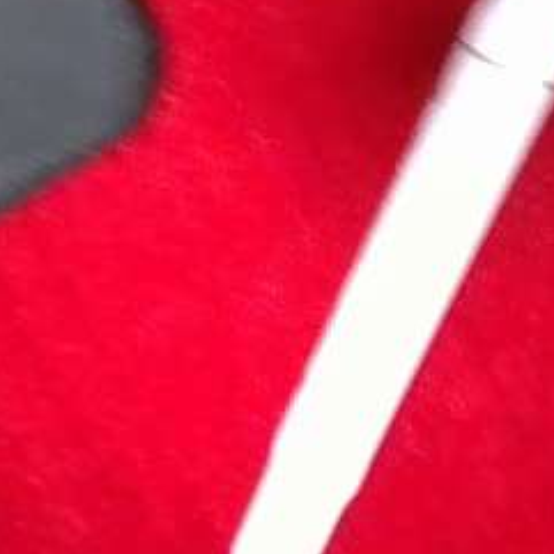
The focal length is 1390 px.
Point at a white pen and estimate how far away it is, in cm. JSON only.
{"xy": [433, 240], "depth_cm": 24.8}
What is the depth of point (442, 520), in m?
0.283
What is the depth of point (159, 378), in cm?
27.1
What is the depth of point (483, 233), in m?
0.263
